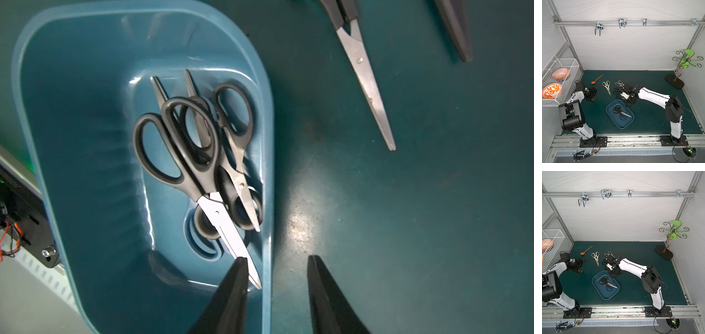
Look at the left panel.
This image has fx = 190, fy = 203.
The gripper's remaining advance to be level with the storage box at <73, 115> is 7.5cm.
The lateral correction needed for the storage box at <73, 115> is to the left.
